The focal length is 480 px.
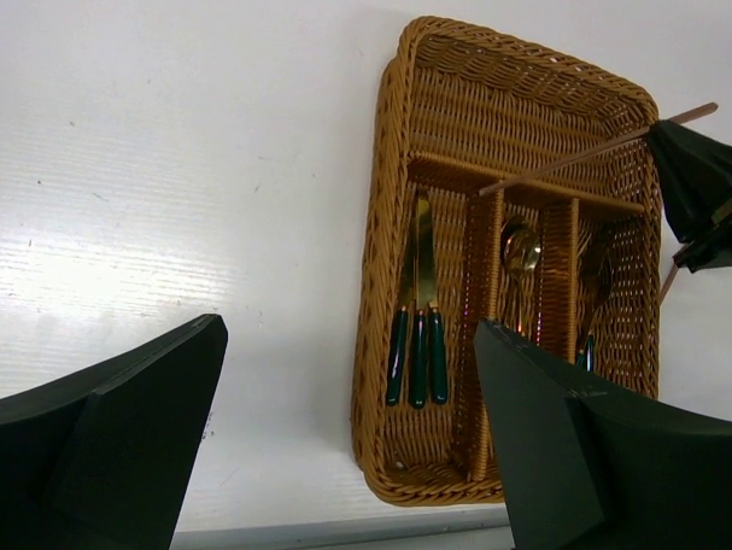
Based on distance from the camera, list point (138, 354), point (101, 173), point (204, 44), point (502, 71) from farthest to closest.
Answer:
1. point (502, 71)
2. point (204, 44)
3. point (101, 173)
4. point (138, 354)

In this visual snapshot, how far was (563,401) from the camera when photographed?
0.084 m

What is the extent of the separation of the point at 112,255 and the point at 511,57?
375mm

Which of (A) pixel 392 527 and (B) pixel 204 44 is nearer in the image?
(B) pixel 204 44

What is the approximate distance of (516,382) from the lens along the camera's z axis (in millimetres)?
111

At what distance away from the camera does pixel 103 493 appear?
8.4cm

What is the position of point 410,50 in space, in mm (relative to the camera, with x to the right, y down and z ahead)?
(36, -182, 381)

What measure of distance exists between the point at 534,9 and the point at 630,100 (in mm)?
145

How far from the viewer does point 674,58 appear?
58.5cm

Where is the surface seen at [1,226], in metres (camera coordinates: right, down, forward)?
(-0.252, -0.034, 0.323)

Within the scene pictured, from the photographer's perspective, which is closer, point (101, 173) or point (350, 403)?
point (101, 173)

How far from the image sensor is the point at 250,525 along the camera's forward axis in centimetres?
36.7

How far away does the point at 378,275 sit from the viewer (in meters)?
0.366

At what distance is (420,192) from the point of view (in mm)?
429

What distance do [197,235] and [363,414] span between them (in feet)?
0.630

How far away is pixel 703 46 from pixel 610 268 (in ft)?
1.198

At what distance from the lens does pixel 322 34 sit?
0.418 metres

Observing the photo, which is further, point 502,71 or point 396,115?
point 502,71

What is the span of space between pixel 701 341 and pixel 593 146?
0.910 ft

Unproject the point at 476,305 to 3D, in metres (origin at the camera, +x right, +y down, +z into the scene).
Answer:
(0.096, 0.027, 0.413)

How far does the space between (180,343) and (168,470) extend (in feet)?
0.099

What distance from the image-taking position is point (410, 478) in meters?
0.379

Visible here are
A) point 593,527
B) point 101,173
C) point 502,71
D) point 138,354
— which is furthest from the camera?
point 502,71
